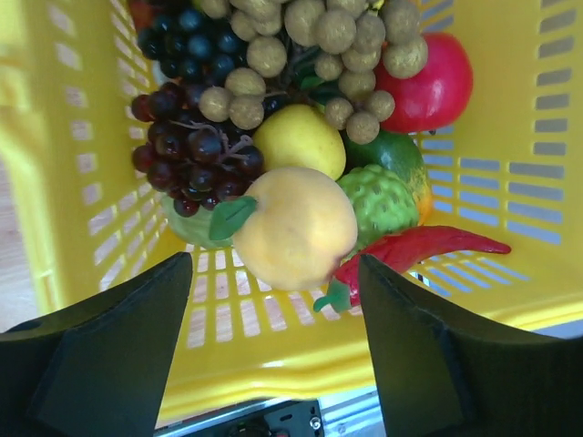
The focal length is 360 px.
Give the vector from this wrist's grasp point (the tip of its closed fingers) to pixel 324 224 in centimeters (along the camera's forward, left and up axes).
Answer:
(6.1, -2.8, 1.5)

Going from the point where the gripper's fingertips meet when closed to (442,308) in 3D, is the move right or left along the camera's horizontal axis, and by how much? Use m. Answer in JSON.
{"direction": "right", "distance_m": 0.045}

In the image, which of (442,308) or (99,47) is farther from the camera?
(99,47)

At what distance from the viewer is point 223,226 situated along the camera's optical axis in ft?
0.695

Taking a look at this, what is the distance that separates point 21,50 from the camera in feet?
0.421

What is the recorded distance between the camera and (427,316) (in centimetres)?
8.3

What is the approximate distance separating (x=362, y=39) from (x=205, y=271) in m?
0.201

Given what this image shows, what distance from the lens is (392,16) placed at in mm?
202

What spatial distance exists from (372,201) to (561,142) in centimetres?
13.0

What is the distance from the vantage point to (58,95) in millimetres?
149

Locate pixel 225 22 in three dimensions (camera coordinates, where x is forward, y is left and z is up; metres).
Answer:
(0.248, 0.045, 0.137)

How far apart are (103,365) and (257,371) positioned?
0.106 meters

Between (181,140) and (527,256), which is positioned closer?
(181,140)

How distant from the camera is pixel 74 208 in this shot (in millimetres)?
152

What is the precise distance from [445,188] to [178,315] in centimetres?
29.2

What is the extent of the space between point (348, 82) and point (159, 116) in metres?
0.138

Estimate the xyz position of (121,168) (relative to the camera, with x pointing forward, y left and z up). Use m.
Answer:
(0.224, 0.106, 0.030)

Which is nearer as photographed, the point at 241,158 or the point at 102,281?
the point at 102,281

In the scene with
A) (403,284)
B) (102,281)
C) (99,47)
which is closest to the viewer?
(403,284)

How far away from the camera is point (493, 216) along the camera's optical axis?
0.294 m

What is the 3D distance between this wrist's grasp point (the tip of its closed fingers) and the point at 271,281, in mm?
74

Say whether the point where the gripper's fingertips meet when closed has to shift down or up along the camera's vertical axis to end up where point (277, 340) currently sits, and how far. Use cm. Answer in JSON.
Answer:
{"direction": "down", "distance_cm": 4.9}

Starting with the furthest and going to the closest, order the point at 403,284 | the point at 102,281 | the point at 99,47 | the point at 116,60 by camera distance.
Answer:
the point at 116,60 → the point at 99,47 → the point at 102,281 → the point at 403,284

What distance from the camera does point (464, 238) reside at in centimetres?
27.3

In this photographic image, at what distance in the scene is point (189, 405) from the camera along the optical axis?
161 mm

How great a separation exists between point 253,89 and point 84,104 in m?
0.103

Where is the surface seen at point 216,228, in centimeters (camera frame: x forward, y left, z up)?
(21.5, 4.4, -0.7)
